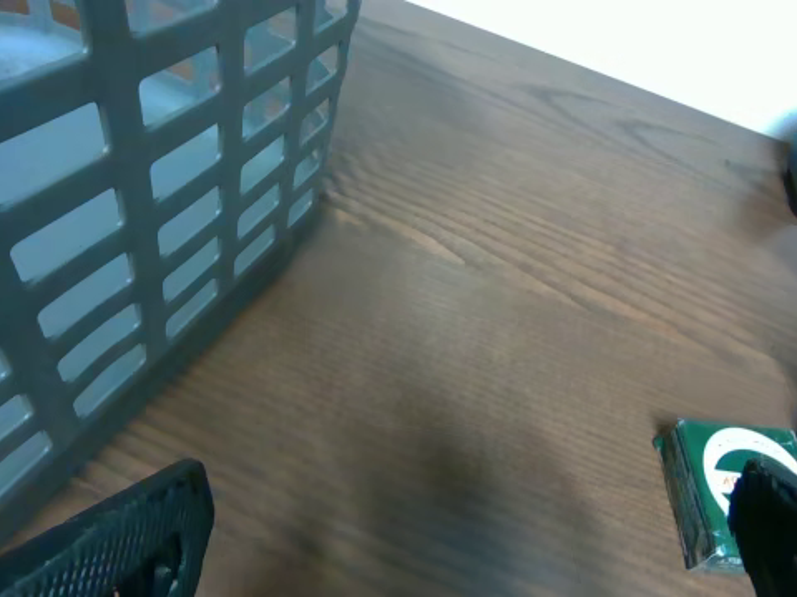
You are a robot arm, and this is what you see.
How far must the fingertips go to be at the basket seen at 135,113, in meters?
approximately 0.108 meters
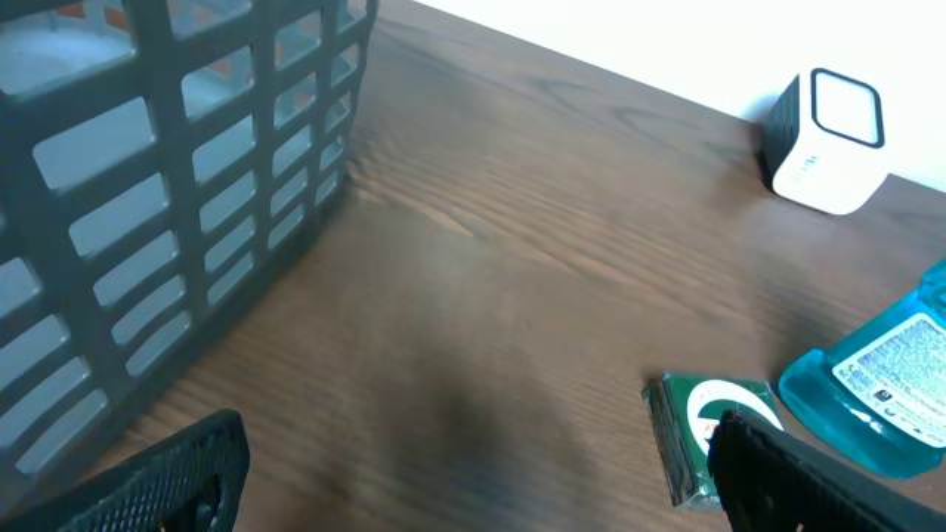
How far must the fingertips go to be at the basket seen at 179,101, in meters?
approximately 0.107 meters
